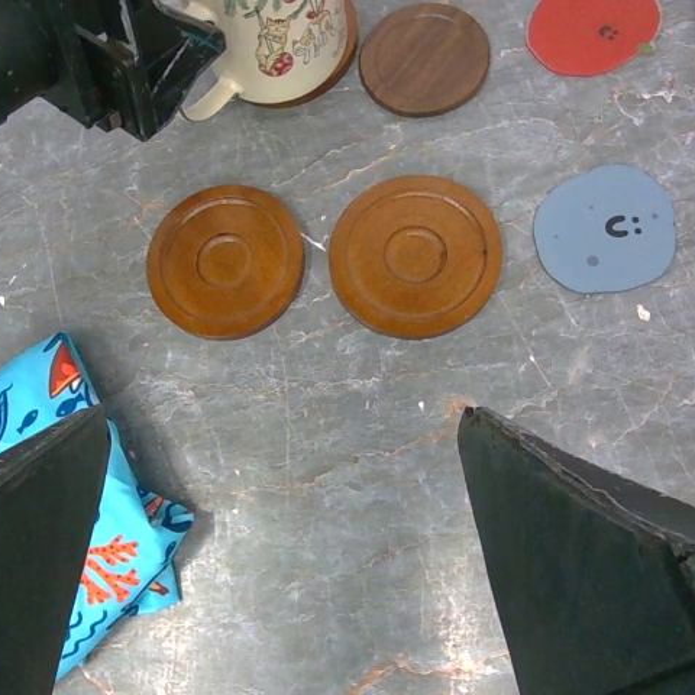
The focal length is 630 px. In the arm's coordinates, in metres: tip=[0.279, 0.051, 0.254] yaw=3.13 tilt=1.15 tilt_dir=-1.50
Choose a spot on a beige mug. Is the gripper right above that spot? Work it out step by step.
Beige mug: pixel (284, 54)
Where the gripper would land: (360, 478)
Gap right in the image ~ -0.036 m
Gap up in the image ~ 0.260 m
Image right, in the arm's axes = (cos(yaw), sin(yaw)) = (cos(3.13), sin(3.13)) = (-1.000, 0.012)
Image up, in the arm's axes = (-sin(yaw), cos(yaw)) = (-0.012, -1.000)
Move = gap right * image right + gap up * image up = -0.036 * (-1.000, 0.012) + 0.260 * (-0.012, -1.000) = (0.033, -0.260) m
Goal = tip + move = (0.279, 0.051) + (0.033, -0.260) = (0.312, -0.209) m
Distance to move = sqrt(0.033**2 + (-0.260)**2) = 0.262 m
Lined up (within 0.02 m)? 0.262 >= 0.02, so no
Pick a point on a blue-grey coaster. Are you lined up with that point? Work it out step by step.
Blue-grey coaster: pixel (604, 220)
Where the gripper would land: (360, 478)
Gap right in the image ~ 0.157 m
Gap up in the image ~ 0.156 m
Image right, in the arm's axes = (cos(yaw), sin(yaw)) = (cos(3.13), sin(3.13)) = (-1.000, 0.012)
Image up, in the arm's axes = (-sin(yaw), cos(yaw)) = (-0.012, -1.000)
Move = gap right * image right + gap up * image up = 0.157 * (-1.000, 0.012) + 0.156 * (-0.012, -1.000) = (-0.159, -0.154) m
Goal = tip + move = (0.279, 0.051) + (-0.159, -0.154) = (0.120, -0.103) m
Distance to move = sqrt((-0.159)**2 + (-0.154)**2) = 0.221 m
Lined up (within 0.02 m)? 0.221 >= 0.02, so no
